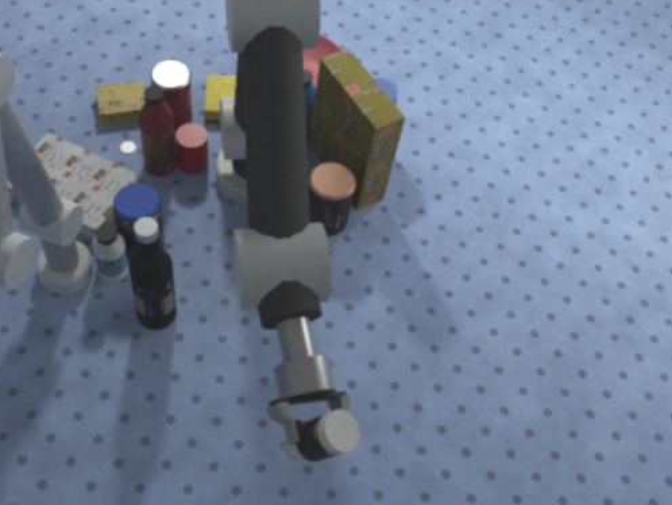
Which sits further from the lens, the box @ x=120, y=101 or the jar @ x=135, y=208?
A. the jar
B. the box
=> B
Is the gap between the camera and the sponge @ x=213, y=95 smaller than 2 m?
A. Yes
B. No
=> A
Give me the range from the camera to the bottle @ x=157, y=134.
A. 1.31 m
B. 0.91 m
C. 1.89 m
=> A
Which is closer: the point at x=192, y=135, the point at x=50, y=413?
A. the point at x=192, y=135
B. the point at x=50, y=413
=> B
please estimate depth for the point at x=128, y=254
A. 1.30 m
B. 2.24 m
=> A
